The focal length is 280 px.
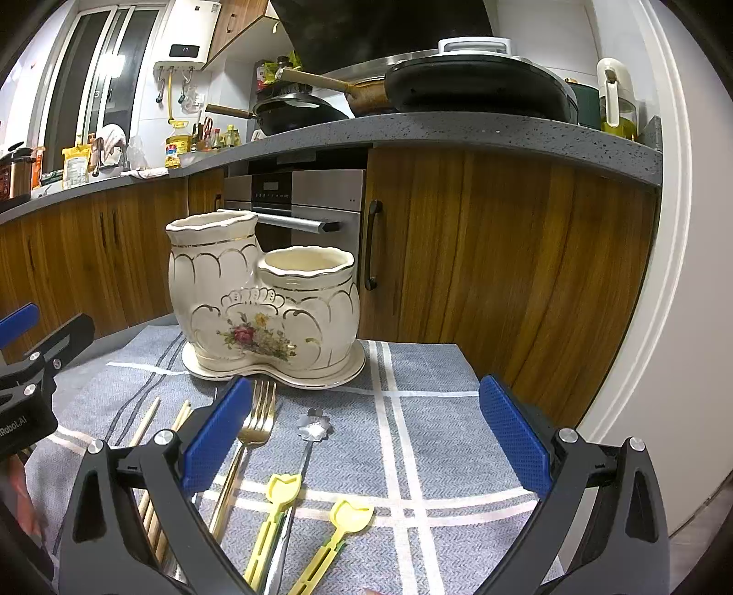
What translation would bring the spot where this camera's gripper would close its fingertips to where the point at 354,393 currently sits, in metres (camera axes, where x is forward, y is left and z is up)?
(0.126, 0.010, -0.051)

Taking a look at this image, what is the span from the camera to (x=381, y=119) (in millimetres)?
359

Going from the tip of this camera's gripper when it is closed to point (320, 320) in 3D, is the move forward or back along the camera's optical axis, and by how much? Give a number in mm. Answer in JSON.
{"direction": "forward", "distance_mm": 79}

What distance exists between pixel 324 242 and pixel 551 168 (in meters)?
0.42

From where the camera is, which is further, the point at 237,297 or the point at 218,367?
the point at 218,367

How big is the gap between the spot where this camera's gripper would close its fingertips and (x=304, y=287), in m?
0.10

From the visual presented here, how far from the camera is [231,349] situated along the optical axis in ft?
0.73

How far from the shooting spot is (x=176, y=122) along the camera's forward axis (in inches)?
45.66

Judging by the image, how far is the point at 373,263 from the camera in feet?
1.59

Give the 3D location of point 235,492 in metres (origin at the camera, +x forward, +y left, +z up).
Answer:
(0.144, 0.087, -0.131)

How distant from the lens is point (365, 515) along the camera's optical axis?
5.55 inches

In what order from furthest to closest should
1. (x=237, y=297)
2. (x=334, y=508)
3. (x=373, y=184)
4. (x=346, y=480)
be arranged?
(x=373, y=184) > (x=237, y=297) > (x=346, y=480) > (x=334, y=508)

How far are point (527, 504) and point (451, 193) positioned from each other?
1.211 feet

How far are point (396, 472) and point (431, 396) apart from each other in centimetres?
9.3

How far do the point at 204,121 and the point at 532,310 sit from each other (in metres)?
1.84

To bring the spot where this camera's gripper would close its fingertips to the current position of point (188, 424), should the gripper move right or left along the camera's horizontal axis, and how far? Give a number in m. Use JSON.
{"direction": "left", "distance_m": 0.056}

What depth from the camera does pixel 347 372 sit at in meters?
0.25

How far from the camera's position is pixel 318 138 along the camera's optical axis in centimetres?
44.5

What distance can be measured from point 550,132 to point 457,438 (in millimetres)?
333

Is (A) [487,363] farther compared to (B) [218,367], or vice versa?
(A) [487,363]

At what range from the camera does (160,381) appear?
22.7cm

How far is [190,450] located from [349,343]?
18.3 cm

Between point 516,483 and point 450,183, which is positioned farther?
point 450,183

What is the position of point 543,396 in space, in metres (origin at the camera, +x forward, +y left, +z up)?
(0.336, -0.265, -0.141)

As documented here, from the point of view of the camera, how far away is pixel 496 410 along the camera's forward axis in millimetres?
94

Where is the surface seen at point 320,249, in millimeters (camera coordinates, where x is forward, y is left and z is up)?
(261, 40, 48)

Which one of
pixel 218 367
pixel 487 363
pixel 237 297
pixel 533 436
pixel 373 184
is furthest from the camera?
pixel 373 184
